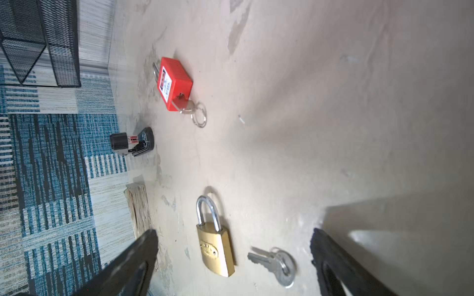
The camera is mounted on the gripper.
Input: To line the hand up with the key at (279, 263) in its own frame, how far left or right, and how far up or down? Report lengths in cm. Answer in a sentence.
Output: To center the key at (279, 263) on the tool axis, the gripper moves 3.5 cm to the right and 4.4 cm down.
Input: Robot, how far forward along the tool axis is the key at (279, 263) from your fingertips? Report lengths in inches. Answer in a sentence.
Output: Projected onto the approach axis, the distance from the fingertips to the key at (279, 263) comes to 0.5 in.
